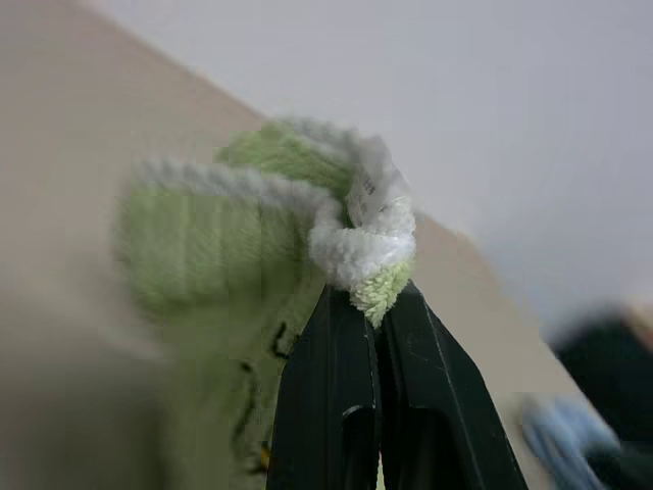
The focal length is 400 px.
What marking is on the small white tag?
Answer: small dark printed text
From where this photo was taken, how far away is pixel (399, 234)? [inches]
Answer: I'd estimate 2.8 in.
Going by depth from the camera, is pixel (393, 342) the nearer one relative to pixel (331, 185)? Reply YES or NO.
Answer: YES.
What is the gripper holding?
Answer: a green cloth with white edging
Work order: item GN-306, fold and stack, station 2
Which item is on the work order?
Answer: GN-306
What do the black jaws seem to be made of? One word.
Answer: plastic
